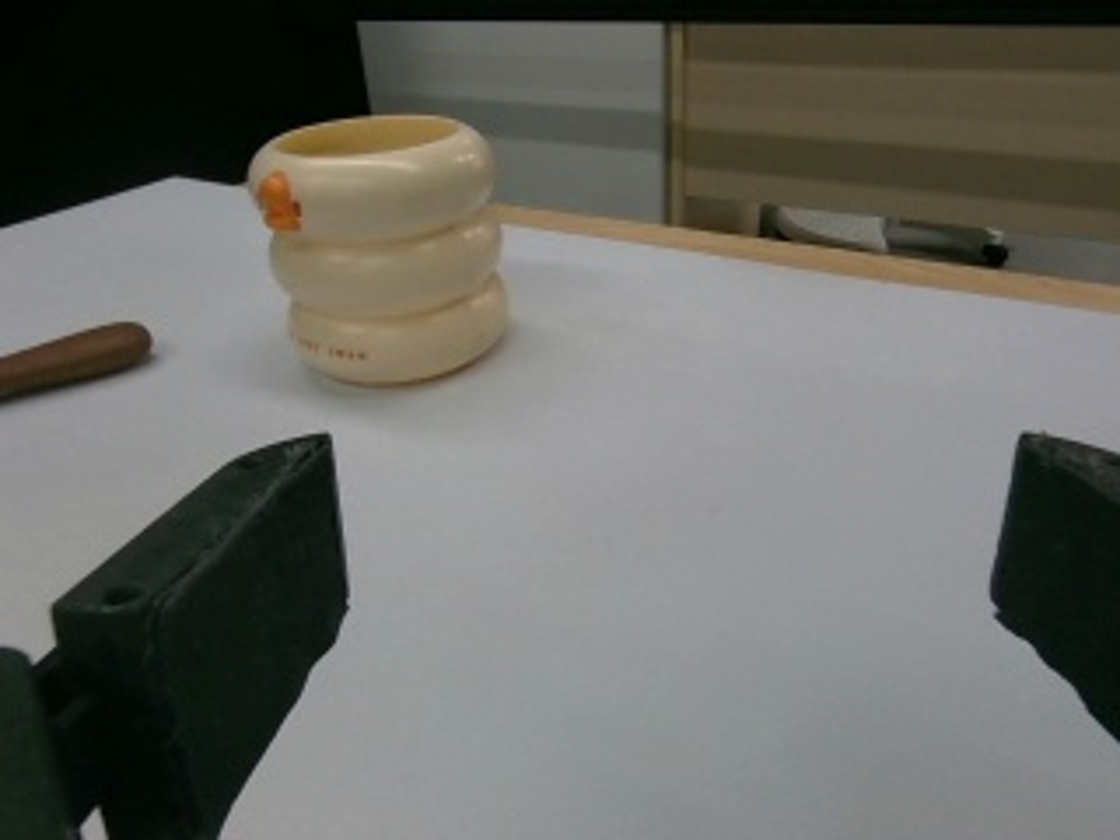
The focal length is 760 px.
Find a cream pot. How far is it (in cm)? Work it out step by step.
Position in the image: (383, 246)
Endpoints: (270, 266), (499, 236)
Span in the image = √((499 − 270)² + (266 − 236)²) = 231 px
Real span ≈ 9.7 cm
Depth = focal length × real span / span in the image = 760 × 9.7 / 231 = 31.9 cm
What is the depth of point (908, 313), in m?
0.382
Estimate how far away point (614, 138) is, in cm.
153.2
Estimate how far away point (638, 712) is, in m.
0.192
